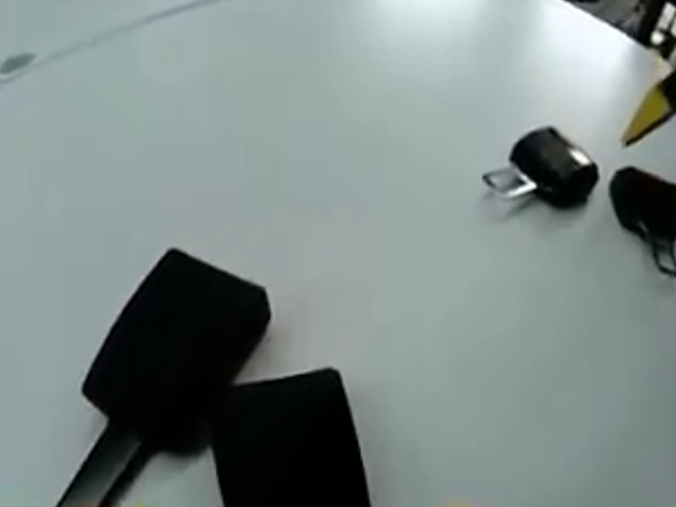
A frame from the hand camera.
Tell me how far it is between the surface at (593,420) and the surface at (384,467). 4.2 inches
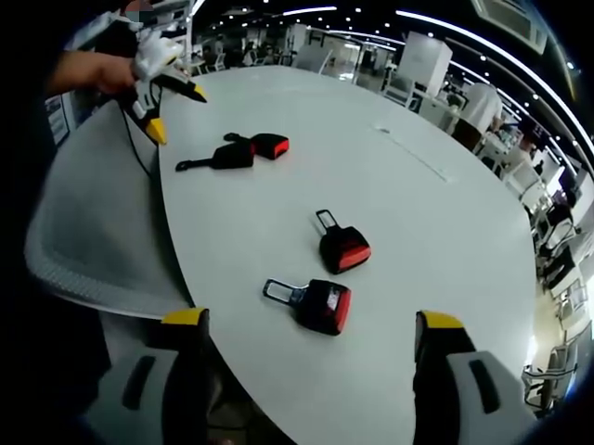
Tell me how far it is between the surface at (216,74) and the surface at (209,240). 62.1 inches
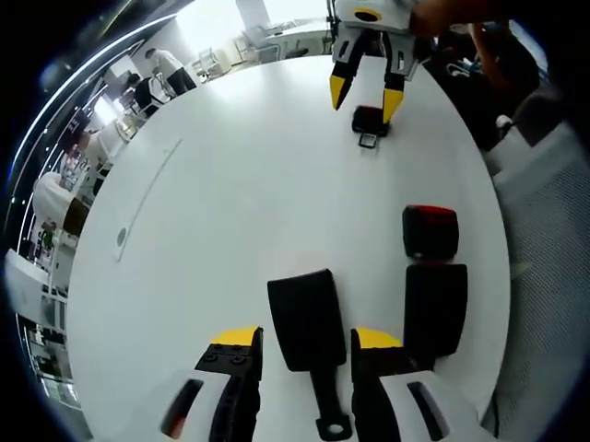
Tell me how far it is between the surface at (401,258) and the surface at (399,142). 6.4 inches
